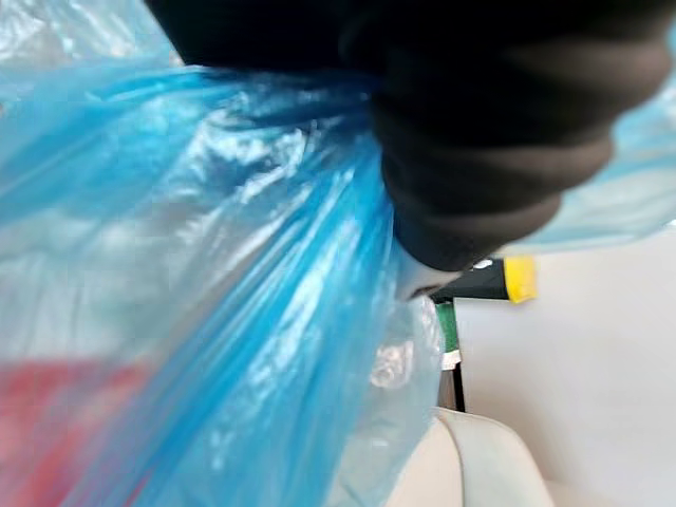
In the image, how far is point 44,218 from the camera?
0.124 m

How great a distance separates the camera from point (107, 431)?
10.7cm

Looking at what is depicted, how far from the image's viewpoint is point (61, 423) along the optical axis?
10.8 centimetres

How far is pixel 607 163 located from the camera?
57 millimetres

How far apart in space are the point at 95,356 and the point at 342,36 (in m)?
0.127

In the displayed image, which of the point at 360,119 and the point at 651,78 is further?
the point at 360,119

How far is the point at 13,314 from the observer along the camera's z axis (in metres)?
0.116

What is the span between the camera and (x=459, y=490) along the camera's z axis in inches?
27.95

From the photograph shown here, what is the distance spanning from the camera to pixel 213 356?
3.96 inches

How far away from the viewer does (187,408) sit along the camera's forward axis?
0.102m

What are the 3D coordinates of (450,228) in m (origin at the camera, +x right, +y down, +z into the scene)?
(0.021, -0.007, 0.065)

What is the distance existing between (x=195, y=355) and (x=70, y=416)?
0.052 m

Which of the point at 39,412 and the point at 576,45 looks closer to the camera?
the point at 576,45

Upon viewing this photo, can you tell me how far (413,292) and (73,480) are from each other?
126 mm

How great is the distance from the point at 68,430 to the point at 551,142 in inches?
6.21

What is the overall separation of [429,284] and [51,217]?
5.70 inches

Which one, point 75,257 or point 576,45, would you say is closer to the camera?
point 576,45

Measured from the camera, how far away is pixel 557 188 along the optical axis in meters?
0.055

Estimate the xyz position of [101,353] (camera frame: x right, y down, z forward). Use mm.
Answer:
(-87, 32, 112)

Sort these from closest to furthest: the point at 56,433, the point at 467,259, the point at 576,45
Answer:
the point at 576,45
the point at 467,259
the point at 56,433

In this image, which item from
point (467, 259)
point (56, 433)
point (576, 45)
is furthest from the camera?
point (56, 433)

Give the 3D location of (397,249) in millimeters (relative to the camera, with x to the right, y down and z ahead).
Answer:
(13, -3, 85)
